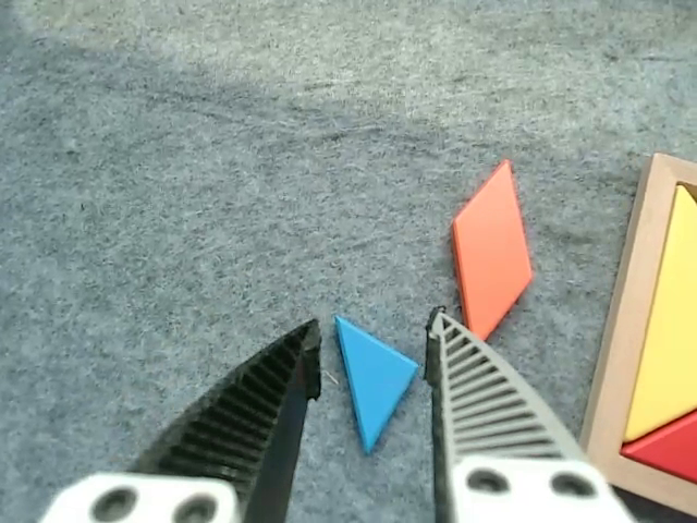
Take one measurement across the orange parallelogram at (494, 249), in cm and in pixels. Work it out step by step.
True size ≈ 2.7 cm
Endpoints: (453, 257), (527, 243)
Size in the image = √((527 - 453)² + (257 - 243)²) = 75 px
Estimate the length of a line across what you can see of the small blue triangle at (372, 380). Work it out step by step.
True size ≈ 2.4 cm
Endpoints: (348, 386), (417, 370)
Size in the image = √((417 - 348)² + (386 - 370)²) = 71 px
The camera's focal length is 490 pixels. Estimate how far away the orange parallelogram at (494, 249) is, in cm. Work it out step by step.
Distance from the camera = focal length · true size / size in the image = 490 · 2.7 / 75 = 17.6 cm
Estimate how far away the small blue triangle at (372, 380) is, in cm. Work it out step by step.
Distance from the camera = focal length · true size / size in the image = 490 · 2.4 / 71 = 16.6 cm
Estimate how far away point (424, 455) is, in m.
0.17
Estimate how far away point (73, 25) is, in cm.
22.7
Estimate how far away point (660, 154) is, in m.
0.19
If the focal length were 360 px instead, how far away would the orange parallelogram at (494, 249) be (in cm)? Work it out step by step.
Distance from the camera = focal length · true size / size in the image = 360 · 2.7 / 75 = 13.0 cm
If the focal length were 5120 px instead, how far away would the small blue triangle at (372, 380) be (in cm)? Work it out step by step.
Distance from the camera = focal length · true size / size in the image = 5120 · 2.4 / 71 = 173.1 cm
